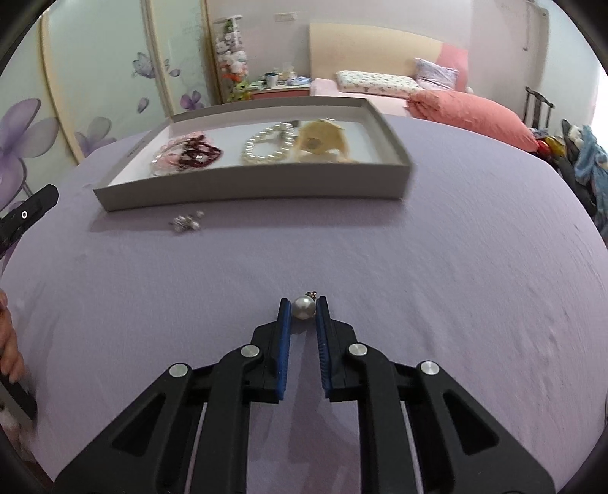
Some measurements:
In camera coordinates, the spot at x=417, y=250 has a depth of 156 mm.
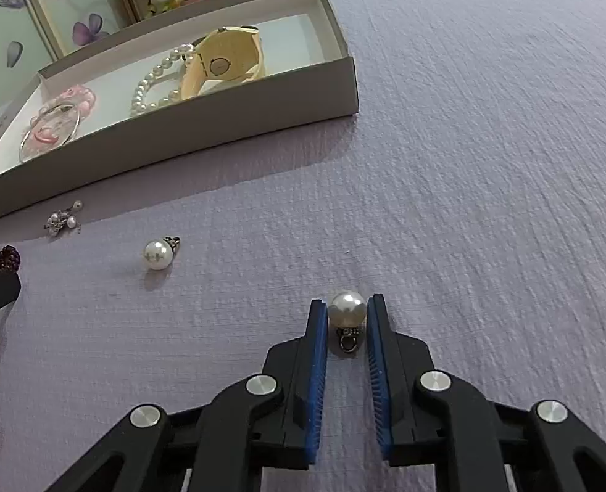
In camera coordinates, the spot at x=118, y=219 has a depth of 191 mm.
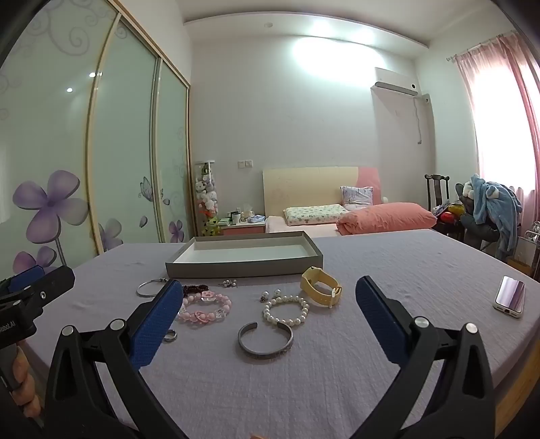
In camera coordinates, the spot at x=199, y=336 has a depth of 234 mm.
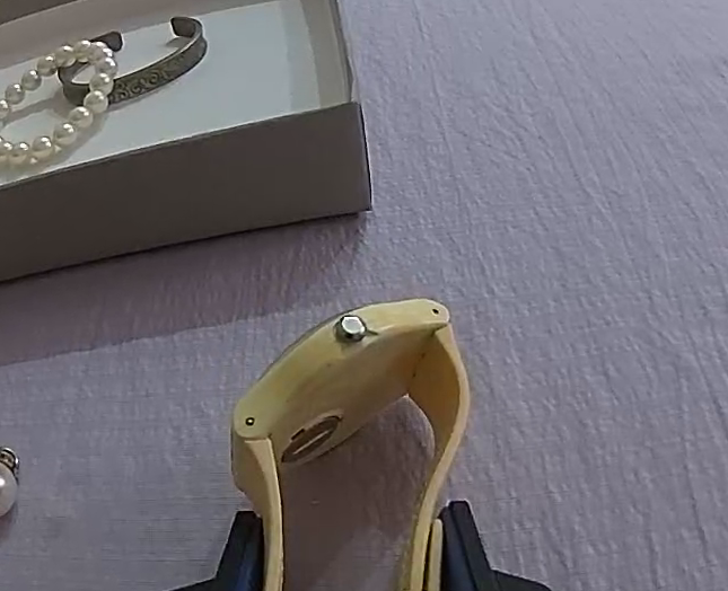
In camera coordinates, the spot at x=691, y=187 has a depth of 195 mm.
